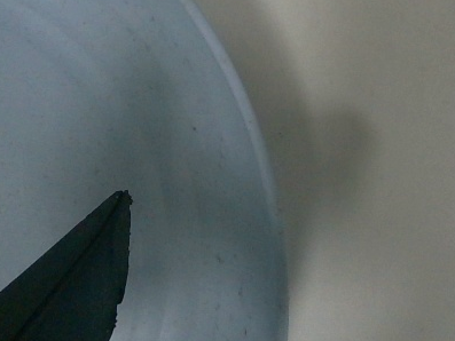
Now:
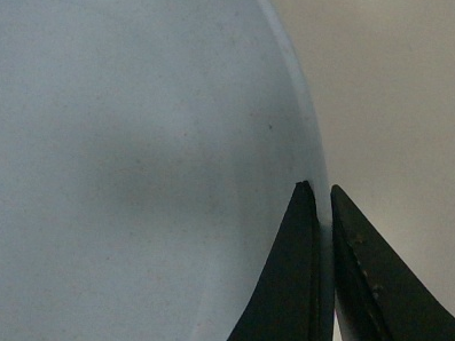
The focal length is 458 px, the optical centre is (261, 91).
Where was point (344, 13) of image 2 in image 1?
[404, 91]
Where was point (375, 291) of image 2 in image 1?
on the gripper
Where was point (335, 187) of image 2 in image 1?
on the gripper
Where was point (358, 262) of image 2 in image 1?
on the gripper
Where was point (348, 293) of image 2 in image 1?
on the gripper
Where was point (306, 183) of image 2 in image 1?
on the gripper
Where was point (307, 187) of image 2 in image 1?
on the gripper
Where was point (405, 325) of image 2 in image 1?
on the gripper
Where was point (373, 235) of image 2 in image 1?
on the gripper
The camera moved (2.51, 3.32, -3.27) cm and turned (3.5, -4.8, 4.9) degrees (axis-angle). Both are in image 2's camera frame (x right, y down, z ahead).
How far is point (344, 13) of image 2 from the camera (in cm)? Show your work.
Match in image 1: (404, 91)
Lens distortion: small
With the camera's turn undone = (404, 91) rotated by (-3.5, 4.8, -4.9) degrees = (448, 105)
Disparity in x = 448 - 344 = 104 px
Pixels from centre = 448 - 261 = 187 px
Depth = (focal length * move right - pixels from centre * move ahead) / disparity = (458 * 2.51 - 187 * (-3.27)) / 104 = (1149.58 - (-611.49)) / 104 = 1761.07 / 104 = 16.9 cm
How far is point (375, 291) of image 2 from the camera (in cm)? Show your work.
Match in image 1: it moves with the camera, so can't triangulate
Depth: about 6.9 cm
